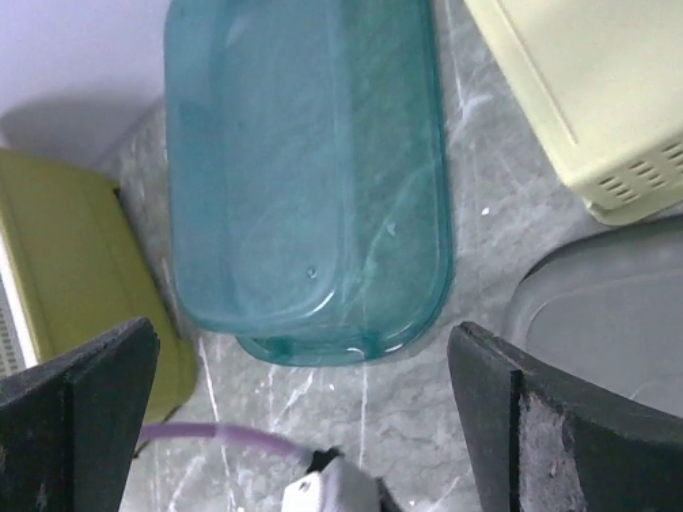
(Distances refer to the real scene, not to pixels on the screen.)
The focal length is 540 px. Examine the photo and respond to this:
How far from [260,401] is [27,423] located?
0.43 m

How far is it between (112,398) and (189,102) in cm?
42.4

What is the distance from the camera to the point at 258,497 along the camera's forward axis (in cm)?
49.4

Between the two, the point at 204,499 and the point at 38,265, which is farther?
the point at 204,499

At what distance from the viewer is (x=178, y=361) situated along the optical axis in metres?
0.55

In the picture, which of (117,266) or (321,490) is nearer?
(321,490)

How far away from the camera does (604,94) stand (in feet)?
0.80

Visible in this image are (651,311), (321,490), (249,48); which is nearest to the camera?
(321,490)

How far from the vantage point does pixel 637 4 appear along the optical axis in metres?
0.24

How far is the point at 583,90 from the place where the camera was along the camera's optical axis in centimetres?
25.1

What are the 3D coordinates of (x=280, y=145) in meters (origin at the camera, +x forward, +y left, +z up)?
(0.492, 0.057, 0.101)

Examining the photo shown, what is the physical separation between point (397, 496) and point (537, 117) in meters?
0.29

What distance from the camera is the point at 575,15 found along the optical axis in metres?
0.25

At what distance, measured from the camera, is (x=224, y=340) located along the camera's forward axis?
0.53 meters

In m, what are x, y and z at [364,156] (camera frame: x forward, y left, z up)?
(0.431, -0.018, 0.079)

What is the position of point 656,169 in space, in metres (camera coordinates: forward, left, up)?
(0.264, -0.153, 0.042)

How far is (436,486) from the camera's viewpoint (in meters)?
0.38

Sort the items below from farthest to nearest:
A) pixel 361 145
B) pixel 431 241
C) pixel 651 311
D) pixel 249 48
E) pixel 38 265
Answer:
pixel 249 48 → pixel 38 265 → pixel 361 145 → pixel 431 241 → pixel 651 311

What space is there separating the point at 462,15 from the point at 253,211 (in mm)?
250

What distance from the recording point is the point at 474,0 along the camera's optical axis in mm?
284

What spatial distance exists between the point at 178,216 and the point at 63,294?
131 millimetres

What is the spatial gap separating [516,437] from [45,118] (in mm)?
684

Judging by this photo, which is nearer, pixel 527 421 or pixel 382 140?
pixel 527 421
